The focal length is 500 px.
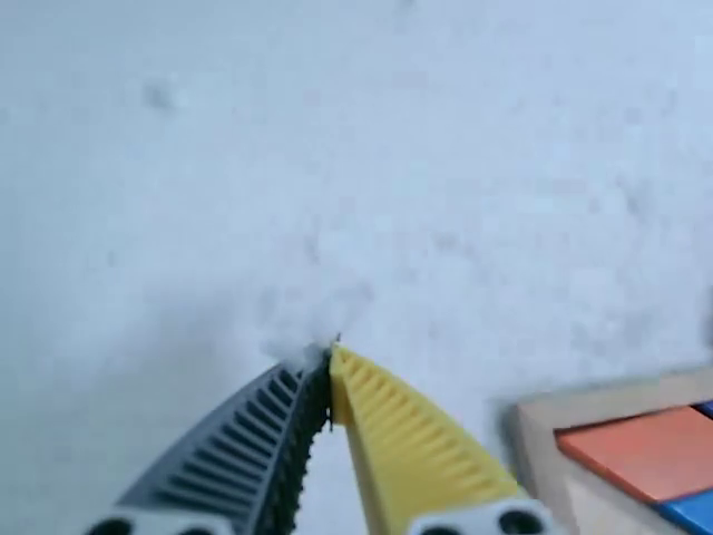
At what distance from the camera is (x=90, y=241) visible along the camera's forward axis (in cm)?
18.0

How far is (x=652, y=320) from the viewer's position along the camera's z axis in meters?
0.187

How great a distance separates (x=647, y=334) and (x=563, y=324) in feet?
0.104

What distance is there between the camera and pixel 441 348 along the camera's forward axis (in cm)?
17.7

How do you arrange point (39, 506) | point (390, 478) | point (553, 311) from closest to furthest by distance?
point (390, 478)
point (39, 506)
point (553, 311)

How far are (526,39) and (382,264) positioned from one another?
0.128m

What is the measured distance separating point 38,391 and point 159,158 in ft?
0.300

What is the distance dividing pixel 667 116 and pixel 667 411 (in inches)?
5.10

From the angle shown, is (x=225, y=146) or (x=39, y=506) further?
(x=225, y=146)

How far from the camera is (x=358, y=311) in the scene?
0.179 metres

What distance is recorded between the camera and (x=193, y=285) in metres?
0.177

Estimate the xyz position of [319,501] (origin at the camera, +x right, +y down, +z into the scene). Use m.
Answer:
(-0.012, 0.072, 0.157)

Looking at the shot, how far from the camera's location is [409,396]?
0.347ft

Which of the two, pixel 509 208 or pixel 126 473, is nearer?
pixel 126 473

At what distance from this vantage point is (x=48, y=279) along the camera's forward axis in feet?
0.572

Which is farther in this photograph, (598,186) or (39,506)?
(598,186)

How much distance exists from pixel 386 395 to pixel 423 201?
0.106 meters

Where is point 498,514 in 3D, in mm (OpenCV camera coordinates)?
(21, 36, 74)

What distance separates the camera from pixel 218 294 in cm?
17.7

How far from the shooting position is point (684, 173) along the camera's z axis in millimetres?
210

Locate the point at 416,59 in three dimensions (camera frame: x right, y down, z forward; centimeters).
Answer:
(2.6, -9.0, 21.9)

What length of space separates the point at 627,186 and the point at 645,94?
0.161ft

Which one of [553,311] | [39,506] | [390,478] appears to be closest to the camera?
[390,478]
